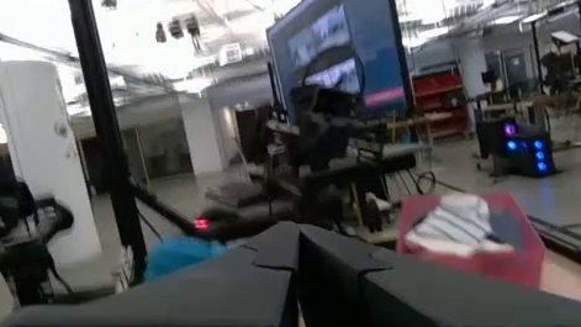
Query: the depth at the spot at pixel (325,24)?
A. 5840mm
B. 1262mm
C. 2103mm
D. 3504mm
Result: B. 1262mm
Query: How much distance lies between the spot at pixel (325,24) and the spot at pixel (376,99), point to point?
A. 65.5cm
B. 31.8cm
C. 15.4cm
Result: B. 31.8cm
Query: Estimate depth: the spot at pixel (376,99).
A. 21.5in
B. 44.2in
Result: B. 44.2in
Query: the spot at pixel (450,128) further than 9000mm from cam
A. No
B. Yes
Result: A. No
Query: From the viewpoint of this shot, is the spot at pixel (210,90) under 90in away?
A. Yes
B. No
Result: B. No
